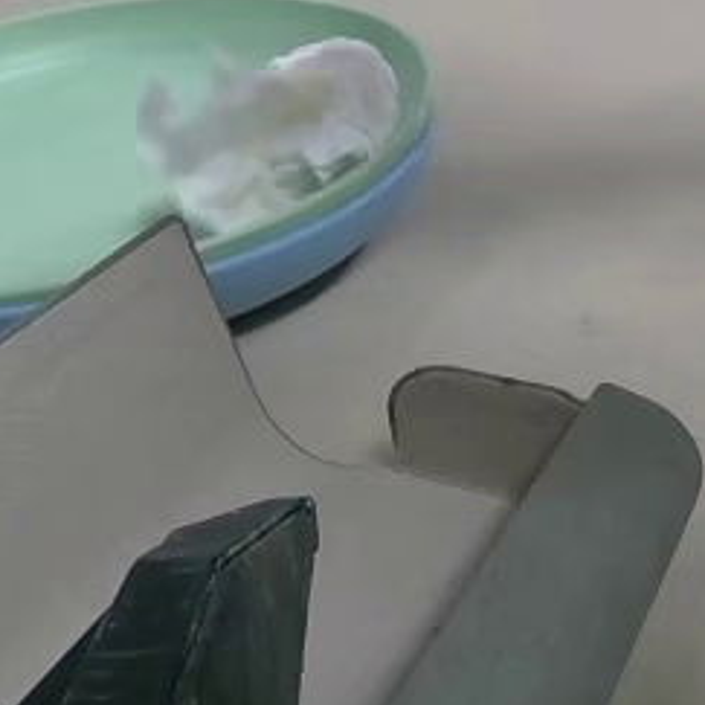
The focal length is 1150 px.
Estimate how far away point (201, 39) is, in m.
0.38
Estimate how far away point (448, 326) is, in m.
0.26
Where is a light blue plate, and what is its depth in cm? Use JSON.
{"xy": [253, 277], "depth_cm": 25.5}
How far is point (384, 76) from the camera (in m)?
0.30
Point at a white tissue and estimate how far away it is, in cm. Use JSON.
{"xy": [285, 126], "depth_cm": 27.8}
